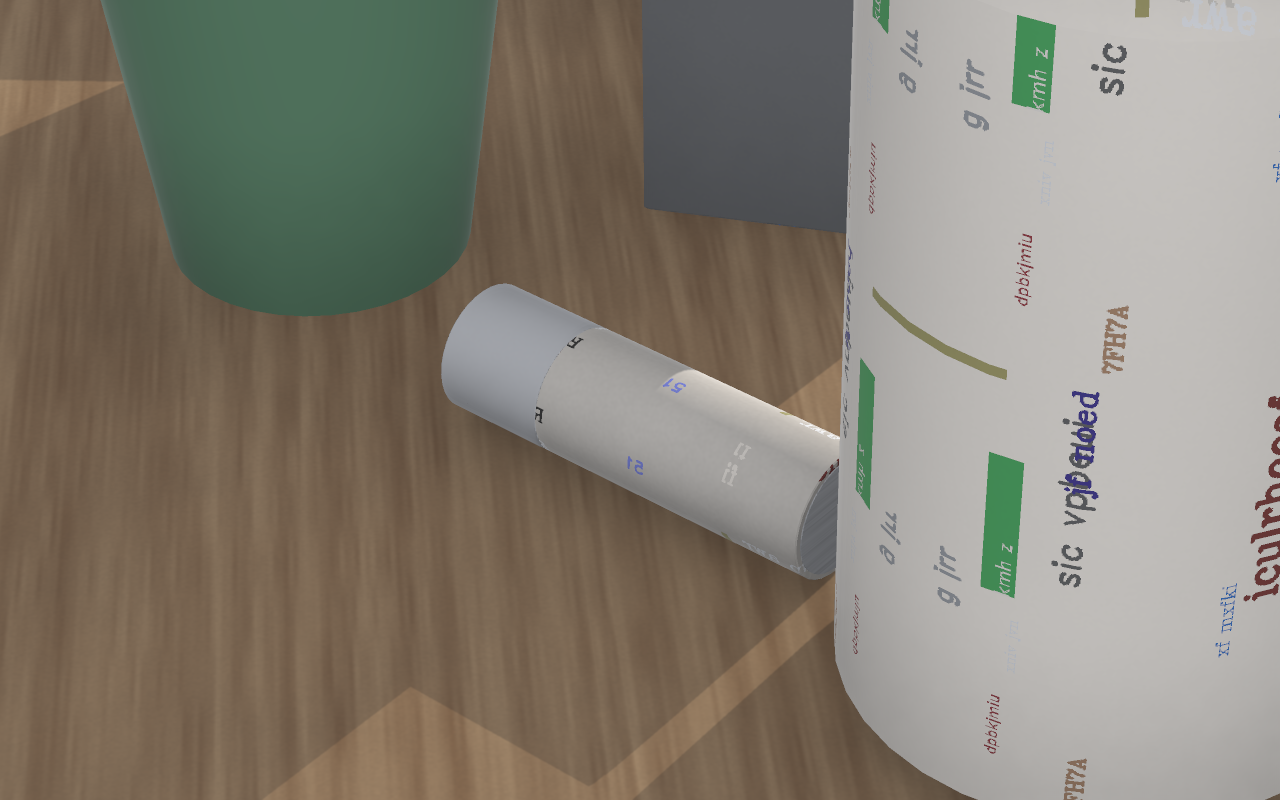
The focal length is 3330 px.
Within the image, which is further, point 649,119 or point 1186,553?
point 649,119

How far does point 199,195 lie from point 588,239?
6.9 cm

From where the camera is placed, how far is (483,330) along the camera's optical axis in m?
0.51

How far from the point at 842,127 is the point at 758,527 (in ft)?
0.32

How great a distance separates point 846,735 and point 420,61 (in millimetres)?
132

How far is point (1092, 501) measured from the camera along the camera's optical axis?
411 mm

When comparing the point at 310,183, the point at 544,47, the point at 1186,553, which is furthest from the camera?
the point at 544,47

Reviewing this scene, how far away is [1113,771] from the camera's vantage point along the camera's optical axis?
0.44 metres

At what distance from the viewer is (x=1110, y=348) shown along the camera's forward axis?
1.304 ft

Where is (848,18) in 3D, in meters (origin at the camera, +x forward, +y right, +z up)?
(0.544, 0.034, 0.062)

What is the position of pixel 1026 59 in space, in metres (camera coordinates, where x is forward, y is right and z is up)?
(0.379, 0.044, 0.039)

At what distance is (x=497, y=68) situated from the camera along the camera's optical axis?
0.62 metres

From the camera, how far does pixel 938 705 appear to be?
1.452ft

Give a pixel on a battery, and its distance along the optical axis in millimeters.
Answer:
(649, 425), 496 millimeters

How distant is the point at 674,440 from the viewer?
19.44 inches

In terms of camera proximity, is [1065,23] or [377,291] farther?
[377,291]

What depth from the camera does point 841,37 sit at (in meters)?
0.55
